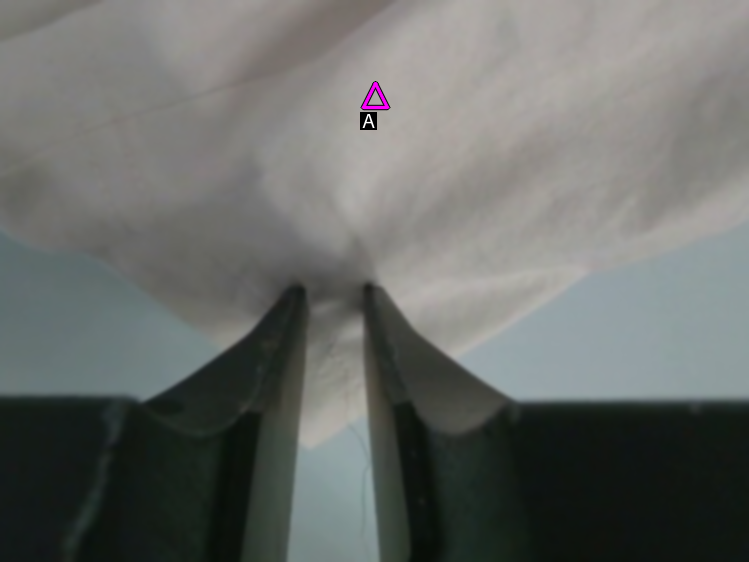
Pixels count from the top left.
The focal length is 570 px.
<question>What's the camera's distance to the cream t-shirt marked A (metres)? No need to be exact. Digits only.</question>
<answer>0.12</answer>
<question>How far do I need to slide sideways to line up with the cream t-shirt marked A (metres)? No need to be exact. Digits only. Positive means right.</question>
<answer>+0.01</answer>
